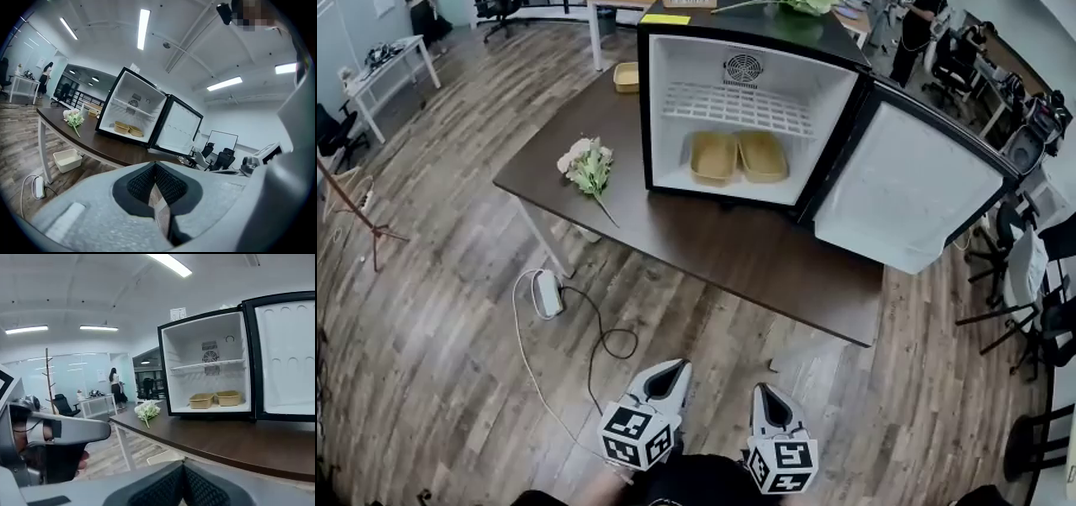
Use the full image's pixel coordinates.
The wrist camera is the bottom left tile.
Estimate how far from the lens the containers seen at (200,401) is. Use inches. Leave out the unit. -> 22.0
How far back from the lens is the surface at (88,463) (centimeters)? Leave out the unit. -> 157.5
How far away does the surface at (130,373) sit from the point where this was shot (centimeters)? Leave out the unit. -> 541.0
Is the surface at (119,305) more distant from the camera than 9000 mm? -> No.
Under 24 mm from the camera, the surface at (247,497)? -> No.
